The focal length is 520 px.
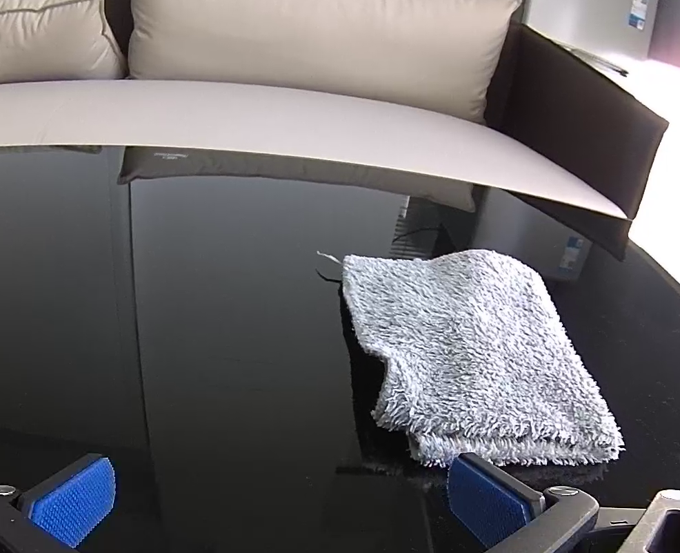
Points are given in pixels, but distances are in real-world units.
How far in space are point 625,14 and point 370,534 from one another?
1.750 m

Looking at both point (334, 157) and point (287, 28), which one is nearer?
point (334, 157)

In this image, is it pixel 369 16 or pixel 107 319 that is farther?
pixel 369 16

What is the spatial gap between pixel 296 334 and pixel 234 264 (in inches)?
3.36

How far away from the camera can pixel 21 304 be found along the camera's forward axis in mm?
270

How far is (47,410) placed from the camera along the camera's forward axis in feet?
0.672

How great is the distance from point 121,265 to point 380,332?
0.583ft

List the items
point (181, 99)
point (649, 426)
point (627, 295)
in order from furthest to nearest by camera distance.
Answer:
point (181, 99)
point (627, 295)
point (649, 426)

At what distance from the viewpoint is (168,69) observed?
3.802 ft

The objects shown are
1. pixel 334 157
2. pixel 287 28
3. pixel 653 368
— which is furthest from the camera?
pixel 287 28

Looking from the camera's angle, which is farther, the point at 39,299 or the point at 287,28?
the point at 287,28

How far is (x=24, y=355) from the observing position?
0.765 ft

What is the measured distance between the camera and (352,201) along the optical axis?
476 millimetres

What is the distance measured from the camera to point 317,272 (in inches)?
13.77

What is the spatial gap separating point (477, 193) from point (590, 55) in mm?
1232

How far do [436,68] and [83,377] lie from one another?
1.191 metres

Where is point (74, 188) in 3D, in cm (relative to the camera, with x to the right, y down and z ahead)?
(-24.1, -8.7, 42.9)

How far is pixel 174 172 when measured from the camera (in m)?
0.485

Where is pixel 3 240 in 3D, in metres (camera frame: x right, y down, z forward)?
(-0.253, -0.034, 0.333)

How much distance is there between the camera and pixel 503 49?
1291 mm

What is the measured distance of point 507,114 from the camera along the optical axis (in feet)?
4.480

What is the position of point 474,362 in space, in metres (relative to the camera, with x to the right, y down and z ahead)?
(0.066, 0.040, 0.245)

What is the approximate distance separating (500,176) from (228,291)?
63.1 centimetres
